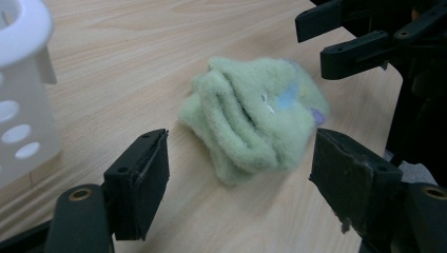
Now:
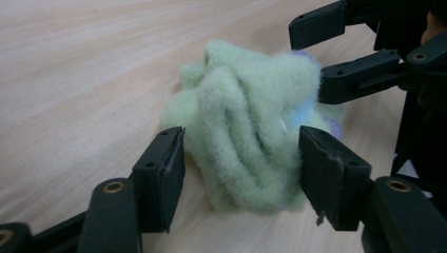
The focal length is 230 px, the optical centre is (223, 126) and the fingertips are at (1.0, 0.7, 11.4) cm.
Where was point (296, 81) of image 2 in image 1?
[272, 74]
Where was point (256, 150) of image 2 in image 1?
[244, 122]
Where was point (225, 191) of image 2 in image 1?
[230, 161]
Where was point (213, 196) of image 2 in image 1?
[220, 170]
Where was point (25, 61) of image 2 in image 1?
[80, 78]
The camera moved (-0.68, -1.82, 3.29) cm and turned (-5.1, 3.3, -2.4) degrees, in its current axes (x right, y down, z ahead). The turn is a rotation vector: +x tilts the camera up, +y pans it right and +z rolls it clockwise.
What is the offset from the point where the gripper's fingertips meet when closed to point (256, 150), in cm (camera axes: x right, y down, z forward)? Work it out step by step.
Same point in image 1: (244, 122)
Lens distortion: small
With the camera's turn undone = (244, 122) rotated by (5.1, -3.3, 2.4) degrees = (231, 102)
Disparity in y = 102 − 150 = -48 px
Pixels from centre = 102 − 126 = -24 px
Depth = (focal length × move down − pixels from centre × move ahead) / disparity = (230 × (-1.82) − (-24) × 3.29) / (-48) = (-418.6 − (-78.96)) / (-48) = -339.64 / (-48) = 7.1 cm
Right of the camera = (x − centre x) × depth / focal length = (256 − 223) × 7.1 / 230 = 1.0 cm
Down from the camera = (y − centre y) × depth / focal length = (150 − 126) × 7.1 / 230 = 0.7 cm
Offset = (right, down, depth) − fingertips = (1.0, 0.7, 7.1) − (1.0, 0.7, 11.4) = (0.0, 0.0, -4.3) cm
Between the fingers? maybe
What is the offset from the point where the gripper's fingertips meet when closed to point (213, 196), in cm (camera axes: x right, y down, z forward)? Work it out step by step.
Same point in image 1: (220, 170)
Lens distortion: small
With the camera's turn undone = (220, 170) rotated by (5.1, -3.3, 2.4) degrees = (205, 149)
Disparity in y = 149 − 196 = -47 px
Pixels from centre = 149 − 126 = 23 px
Depth = (focal length × move down − pixels from centre × move ahead) / disparity = (230 × (-1.82) − 23 × 3.29) / (-47) = (-418.6 − 75.67) / (-47) = -494.27 / (-47) = 10.5 cm
Right of the camera = (x − centre x) × depth / focal length = (213 − 223) × 10.5 / 230 = -0.5 cm
Down from the camera = (y − centre y) × depth / focal length = (196 − 126) × 10.5 / 230 = 3.2 cm
Offset = (right, down, depth) − fingertips = (-0.5, 3.2, 10.5) − (1.0, 0.7, 11.4) = (-1.5, 2.5, -0.9) cm
Between the fingers? no
